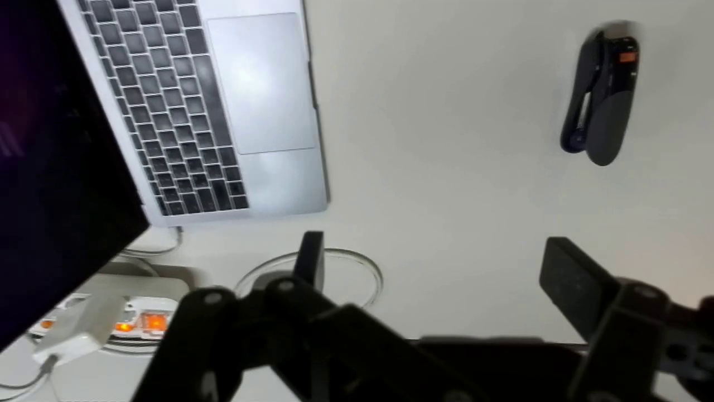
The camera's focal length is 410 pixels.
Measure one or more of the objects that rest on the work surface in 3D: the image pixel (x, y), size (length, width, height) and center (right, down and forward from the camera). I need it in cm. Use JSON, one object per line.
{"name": "black stapler", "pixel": [597, 118], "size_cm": [12.6, 3.7, 5.9], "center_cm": [25.4, -10.8, 43.3]}

